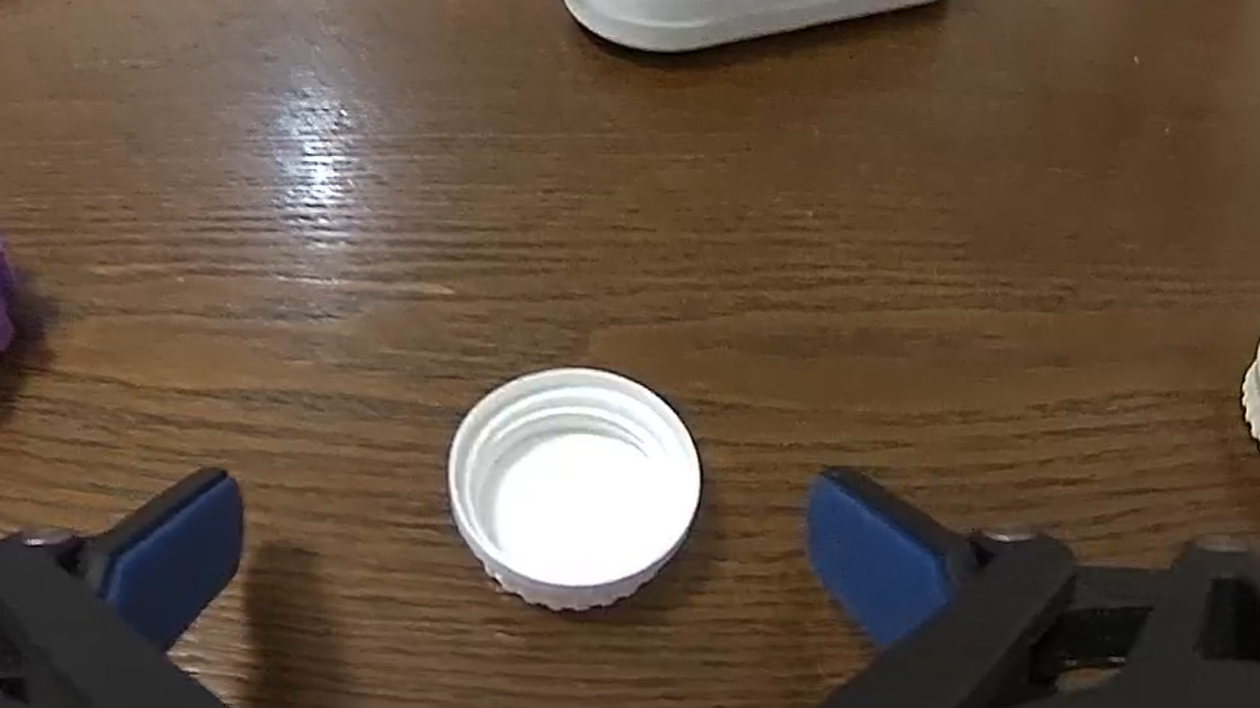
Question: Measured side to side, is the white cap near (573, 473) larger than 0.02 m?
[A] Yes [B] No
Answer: [A] Yes

